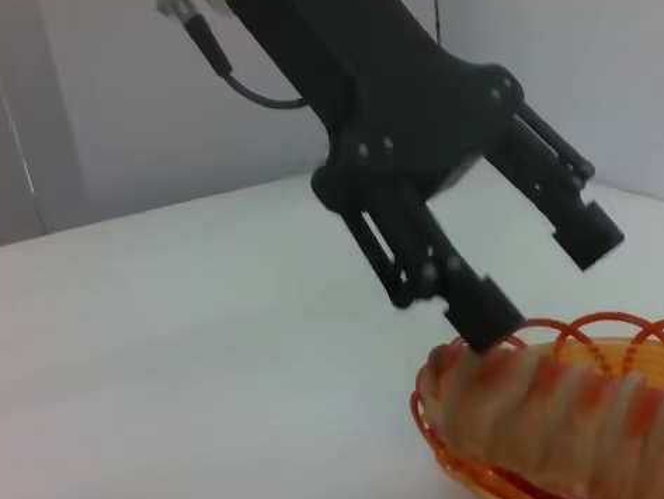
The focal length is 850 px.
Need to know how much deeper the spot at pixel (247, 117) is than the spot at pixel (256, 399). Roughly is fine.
~18 inches
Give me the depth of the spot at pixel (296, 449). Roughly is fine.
~16 inches
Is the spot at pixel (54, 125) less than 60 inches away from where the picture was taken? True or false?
True
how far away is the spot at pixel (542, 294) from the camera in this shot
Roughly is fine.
~21 inches
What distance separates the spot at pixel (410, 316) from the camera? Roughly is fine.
~21 inches
